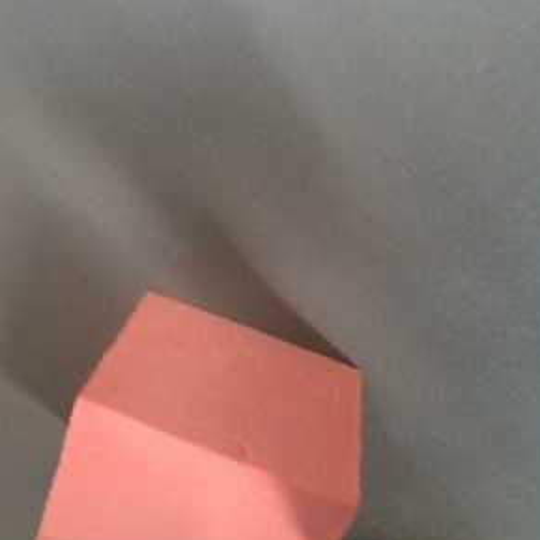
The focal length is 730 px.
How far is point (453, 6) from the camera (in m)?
0.159
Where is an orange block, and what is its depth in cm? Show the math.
Position in the image: (204, 497)
Edges: (68, 431), (339, 539)
Apparent size = sqrt((339 - 68)^2 + (539 - 431)^2) = 292 px
Physical size: about 6.1 cm
Distance = focal length * physical size / apparent size = 730 * 6.1 / 292 = 15.2 cm
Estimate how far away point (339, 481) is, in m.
0.153
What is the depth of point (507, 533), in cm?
21.0
